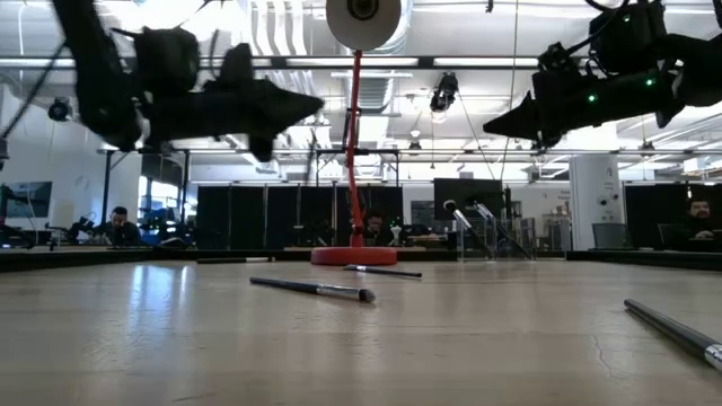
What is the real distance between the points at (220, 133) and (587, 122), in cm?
46.7
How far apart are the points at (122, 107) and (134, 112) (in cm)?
1.3
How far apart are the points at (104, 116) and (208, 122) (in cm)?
10.6
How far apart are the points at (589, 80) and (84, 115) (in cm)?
59.3
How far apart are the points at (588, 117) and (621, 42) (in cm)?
9.3
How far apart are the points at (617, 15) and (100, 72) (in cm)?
61.5
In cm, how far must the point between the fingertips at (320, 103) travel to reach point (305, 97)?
2.3
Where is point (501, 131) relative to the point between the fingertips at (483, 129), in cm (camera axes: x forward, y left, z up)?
-2.3, -1.8, -0.8
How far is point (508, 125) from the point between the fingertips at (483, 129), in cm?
3.9
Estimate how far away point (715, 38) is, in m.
0.397
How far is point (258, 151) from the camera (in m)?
0.535
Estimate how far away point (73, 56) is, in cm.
41.7
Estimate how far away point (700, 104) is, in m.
0.436
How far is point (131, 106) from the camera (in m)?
0.421
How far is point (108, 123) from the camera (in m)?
0.411
